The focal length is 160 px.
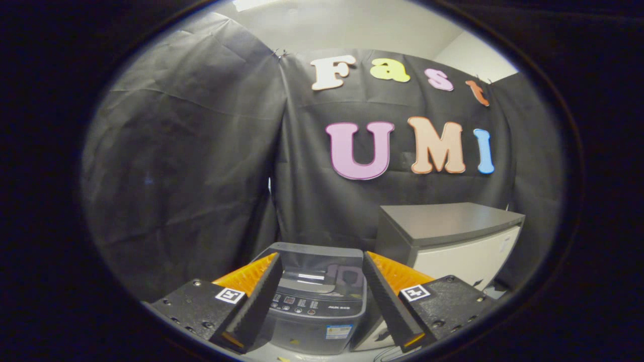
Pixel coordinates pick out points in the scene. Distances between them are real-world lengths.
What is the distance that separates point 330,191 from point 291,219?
246 millimetres

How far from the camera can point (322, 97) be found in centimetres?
67.0

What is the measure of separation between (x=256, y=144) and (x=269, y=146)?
0.239ft

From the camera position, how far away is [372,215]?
0.713 metres

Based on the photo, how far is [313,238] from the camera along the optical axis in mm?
790

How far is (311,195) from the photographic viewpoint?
76.4 cm

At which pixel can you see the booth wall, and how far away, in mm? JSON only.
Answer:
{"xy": [202, 166], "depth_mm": 373}

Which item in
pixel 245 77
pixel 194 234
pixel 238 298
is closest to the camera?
pixel 238 298

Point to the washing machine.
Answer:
[314,306]

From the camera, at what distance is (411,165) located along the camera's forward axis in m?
0.641

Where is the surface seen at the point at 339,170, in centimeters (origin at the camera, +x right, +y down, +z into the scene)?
(5.9, -8.6, 72.3)

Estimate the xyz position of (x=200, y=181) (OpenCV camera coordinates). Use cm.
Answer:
(-36.2, -2.1, 37.5)

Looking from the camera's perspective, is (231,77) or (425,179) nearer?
(231,77)

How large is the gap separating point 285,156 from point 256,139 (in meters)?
0.176

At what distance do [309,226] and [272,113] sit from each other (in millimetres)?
633

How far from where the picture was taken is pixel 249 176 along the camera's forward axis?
1.872 feet

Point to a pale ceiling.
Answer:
(342, 25)

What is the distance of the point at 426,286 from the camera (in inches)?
2.42

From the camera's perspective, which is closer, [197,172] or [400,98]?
[197,172]

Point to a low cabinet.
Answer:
[452,236]

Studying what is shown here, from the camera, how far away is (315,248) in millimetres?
570
